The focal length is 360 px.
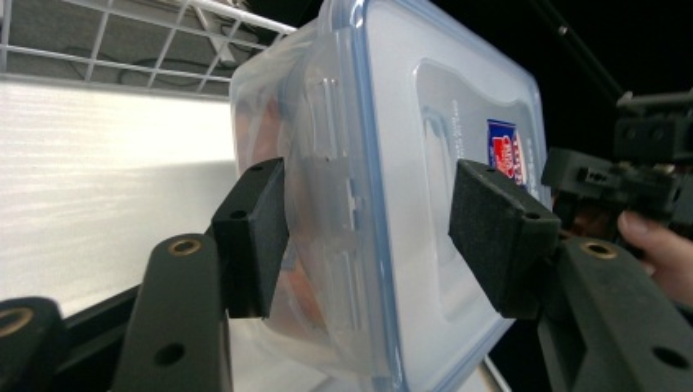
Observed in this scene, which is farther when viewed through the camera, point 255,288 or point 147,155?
point 147,155

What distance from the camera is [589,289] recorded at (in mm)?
60

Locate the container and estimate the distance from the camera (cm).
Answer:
(393, 164), 11.3 cm

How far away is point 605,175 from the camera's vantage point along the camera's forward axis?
0.208m

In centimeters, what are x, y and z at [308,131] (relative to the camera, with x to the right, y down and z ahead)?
(-1.2, -2.1, 11.7)

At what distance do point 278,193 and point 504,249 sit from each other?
0.061 metres

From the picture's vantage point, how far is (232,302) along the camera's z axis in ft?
0.269

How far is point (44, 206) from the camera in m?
0.262

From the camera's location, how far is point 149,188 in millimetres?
316

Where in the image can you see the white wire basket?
[164, 31]

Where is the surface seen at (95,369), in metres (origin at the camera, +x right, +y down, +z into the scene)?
(-0.043, 0.030, 0.061)

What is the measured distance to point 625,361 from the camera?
1.84 inches

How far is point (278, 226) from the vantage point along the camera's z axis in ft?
0.328

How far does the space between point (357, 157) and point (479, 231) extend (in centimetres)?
3.9

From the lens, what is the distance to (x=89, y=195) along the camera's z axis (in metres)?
0.284

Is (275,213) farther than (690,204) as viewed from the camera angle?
No

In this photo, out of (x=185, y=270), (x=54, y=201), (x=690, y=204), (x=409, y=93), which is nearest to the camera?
(x=185, y=270)

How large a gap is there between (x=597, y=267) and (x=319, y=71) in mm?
87
